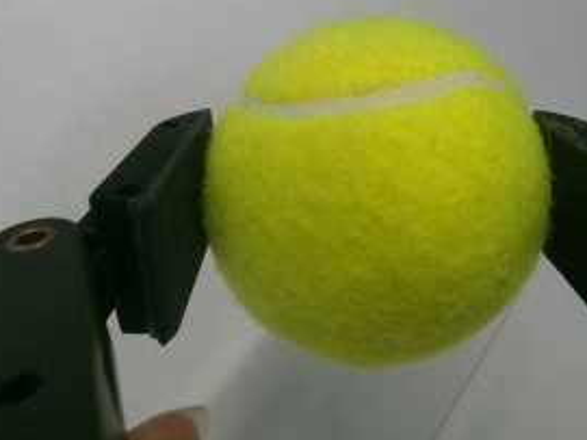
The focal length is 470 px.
Measured side to side, is the tennis ball larger than 140 mm? Yes or no?
No
